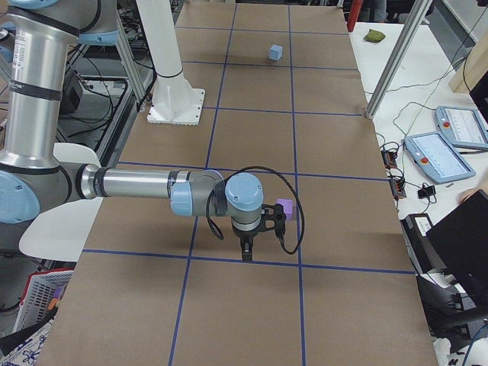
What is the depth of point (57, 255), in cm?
142.4
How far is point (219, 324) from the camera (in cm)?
89.4
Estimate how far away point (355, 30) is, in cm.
213.3
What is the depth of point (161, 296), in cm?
94.1
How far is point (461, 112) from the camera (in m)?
1.612
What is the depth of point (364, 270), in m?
0.995
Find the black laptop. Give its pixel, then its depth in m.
(460, 239), 0.873 m
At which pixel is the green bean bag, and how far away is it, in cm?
(374, 36), 203.6 cm
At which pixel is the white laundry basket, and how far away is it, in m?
(43, 290), 1.651 m
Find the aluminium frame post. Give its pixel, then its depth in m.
(418, 13), 1.017 m
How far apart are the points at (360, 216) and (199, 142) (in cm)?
77.9
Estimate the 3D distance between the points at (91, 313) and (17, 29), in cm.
81.6
